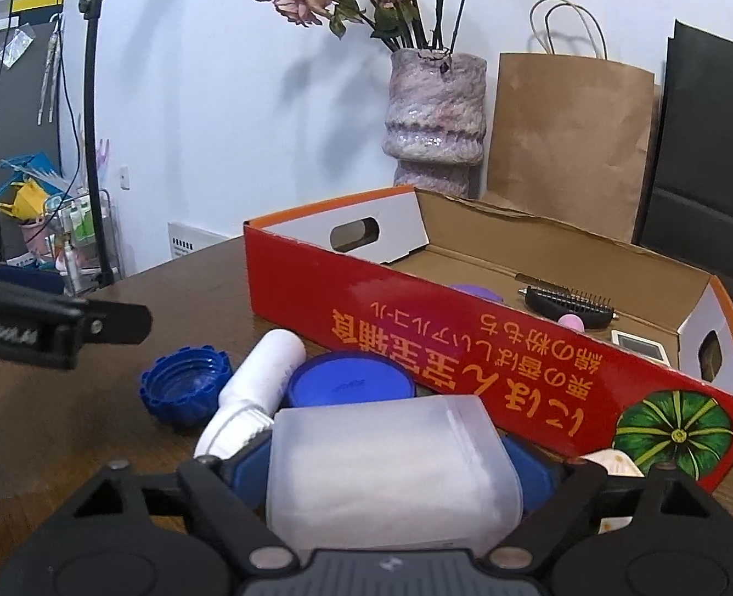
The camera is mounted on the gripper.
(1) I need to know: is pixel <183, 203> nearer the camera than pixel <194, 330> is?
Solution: no
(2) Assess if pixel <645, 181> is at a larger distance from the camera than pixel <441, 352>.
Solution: yes
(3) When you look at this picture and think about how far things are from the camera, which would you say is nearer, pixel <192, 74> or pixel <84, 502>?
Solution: pixel <84, 502>
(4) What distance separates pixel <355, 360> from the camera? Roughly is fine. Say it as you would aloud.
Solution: twenty-three centimetres
